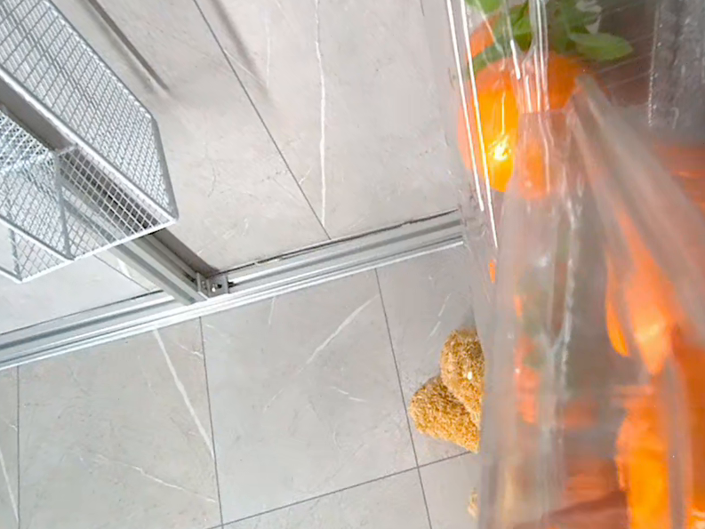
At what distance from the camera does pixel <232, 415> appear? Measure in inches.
~32.5 in.
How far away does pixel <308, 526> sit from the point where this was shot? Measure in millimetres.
~751 mm.
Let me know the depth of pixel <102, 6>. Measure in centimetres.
~47.8 cm.
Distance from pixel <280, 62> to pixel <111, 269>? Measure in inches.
~15.6 in.
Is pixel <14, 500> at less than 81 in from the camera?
Yep.
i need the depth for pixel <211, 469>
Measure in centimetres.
~81.0 cm.
